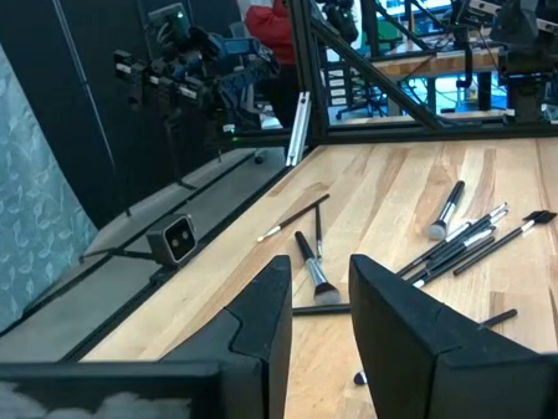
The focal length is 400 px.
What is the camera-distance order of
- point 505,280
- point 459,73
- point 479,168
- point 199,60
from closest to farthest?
1. point 505,280
2. point 479,168
3. point 199,60
4. point 459,73

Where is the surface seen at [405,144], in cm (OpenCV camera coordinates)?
(22.7, -11.6, 71.9)

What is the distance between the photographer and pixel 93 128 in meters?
2.33

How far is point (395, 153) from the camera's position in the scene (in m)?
0.69

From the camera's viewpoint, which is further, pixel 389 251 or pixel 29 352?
pixel 29 352

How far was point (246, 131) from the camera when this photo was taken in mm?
875

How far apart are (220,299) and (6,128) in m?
1.88

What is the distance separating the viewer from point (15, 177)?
1850mm

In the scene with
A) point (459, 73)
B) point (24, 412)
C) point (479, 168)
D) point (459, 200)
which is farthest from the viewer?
point (459, 73)

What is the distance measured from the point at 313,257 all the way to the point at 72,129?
7.177ft

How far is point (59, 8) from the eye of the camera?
2.11 meters

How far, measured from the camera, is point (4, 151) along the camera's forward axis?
180.4cm

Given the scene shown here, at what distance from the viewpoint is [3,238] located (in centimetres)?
179.6

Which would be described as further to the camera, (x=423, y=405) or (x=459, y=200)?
(x=459, y=200)

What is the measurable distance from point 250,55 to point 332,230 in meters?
0.45

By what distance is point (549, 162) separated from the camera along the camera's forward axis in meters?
0.54

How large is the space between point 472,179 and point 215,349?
0.55 meters

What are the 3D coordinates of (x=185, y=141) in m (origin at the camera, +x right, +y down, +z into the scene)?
(-0.712, -0.524, 3.124)

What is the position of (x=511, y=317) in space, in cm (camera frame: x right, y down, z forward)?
(18.0, 8.4, 30.8)

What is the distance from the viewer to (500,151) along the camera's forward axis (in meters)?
0.61

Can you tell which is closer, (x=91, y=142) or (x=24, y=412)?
(x=24, y=412)

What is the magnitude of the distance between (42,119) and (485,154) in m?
2.13

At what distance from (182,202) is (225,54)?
83.38 inches
